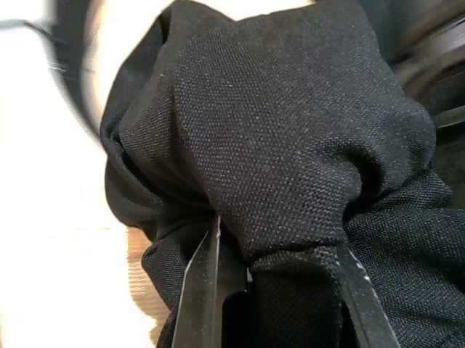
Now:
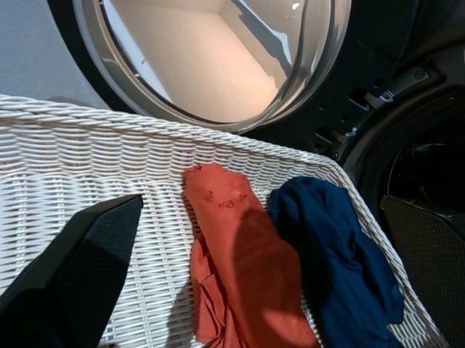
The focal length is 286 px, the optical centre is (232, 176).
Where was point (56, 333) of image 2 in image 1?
on the gripper
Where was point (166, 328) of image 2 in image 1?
out of view
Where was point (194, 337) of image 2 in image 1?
out of view
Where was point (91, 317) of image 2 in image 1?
on the gripper
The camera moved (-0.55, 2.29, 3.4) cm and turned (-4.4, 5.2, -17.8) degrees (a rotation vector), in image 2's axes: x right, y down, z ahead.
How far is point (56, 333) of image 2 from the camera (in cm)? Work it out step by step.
In image 1: it moves with the camera, so can't triangulate
Depth by eye: about 6.0 cm
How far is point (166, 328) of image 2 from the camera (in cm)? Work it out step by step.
In image 1: out of view, so can't triangulate
Depth by eye: about 22.6 cm
